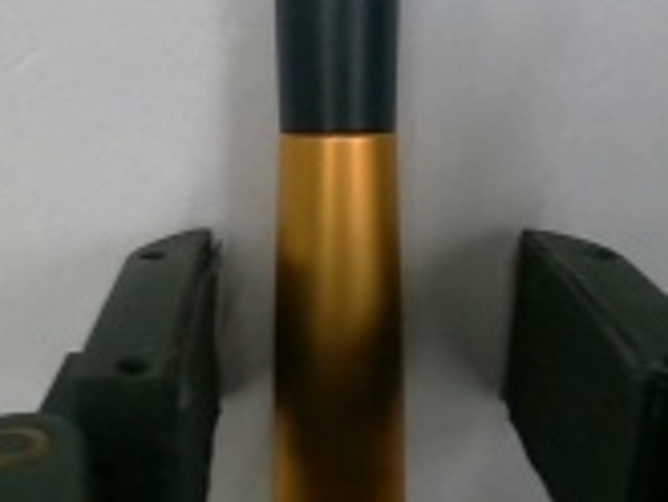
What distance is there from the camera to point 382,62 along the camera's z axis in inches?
3.44

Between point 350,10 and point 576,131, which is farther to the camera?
point 576,131

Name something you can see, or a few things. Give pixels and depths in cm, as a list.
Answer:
- makeup brush [338,338]: 8.9 cm

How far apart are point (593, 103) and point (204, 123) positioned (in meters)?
0.045

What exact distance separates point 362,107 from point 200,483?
40 millimetres

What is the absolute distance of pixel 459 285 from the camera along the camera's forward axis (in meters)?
0.108

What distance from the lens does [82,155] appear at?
0.336ft

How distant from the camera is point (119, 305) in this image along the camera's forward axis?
0.079 m

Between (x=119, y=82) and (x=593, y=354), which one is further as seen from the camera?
(x=119, y=82)

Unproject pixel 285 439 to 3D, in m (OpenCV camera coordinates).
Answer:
(-0.005, 0.020, 0.091)

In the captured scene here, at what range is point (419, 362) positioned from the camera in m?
0.110

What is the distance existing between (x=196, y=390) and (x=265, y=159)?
0.034m

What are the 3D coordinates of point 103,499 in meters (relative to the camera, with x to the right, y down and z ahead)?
(-0.018, 0.020, 0.068)

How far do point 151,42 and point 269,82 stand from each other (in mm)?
14

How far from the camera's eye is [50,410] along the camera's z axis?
75mm

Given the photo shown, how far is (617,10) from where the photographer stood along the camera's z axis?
0.101m

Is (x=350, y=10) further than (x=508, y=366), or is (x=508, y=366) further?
(x=508, y=366)

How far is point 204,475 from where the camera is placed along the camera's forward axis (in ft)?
0.273
